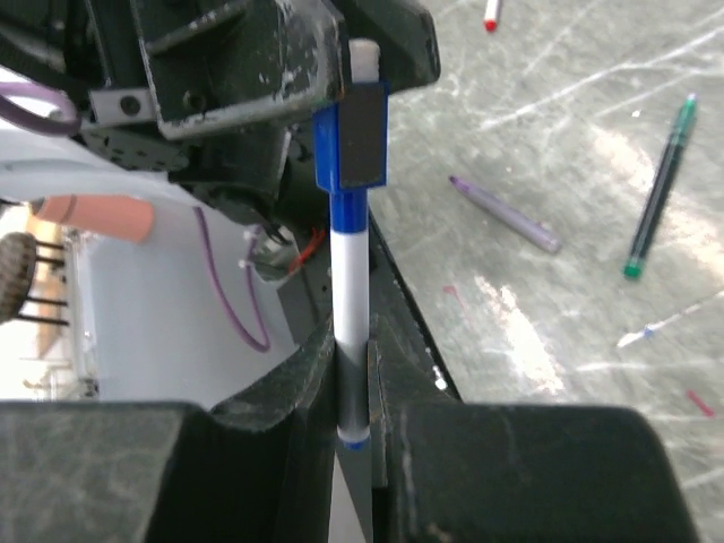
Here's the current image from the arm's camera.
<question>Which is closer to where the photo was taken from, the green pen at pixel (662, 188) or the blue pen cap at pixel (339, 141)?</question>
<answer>The blue pen cap</answer>
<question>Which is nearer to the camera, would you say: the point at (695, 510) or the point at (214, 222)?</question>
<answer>The point at (695, 510)</answer>
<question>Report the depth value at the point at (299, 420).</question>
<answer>6 centimetres</answer>
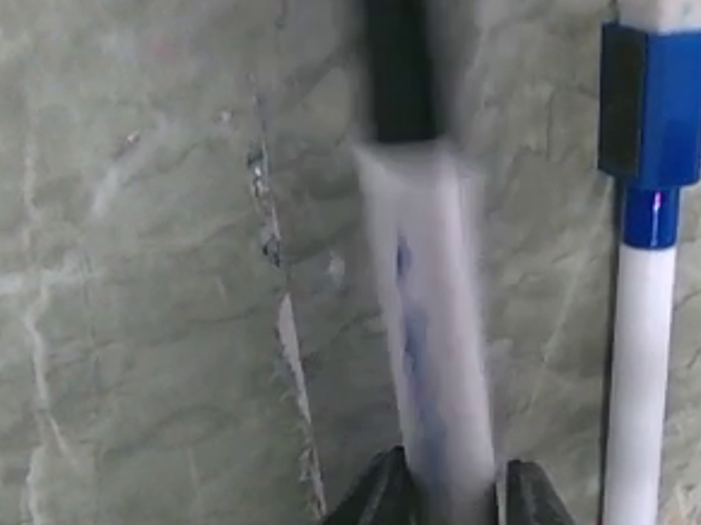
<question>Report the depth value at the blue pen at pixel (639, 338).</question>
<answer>15 centimetres</answer>
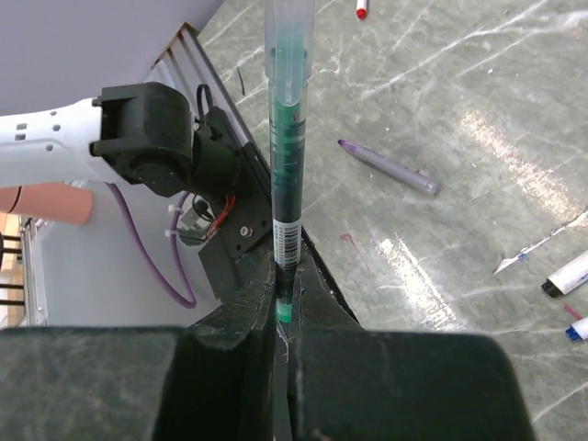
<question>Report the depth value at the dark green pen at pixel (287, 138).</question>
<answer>10 centimetres</answer>
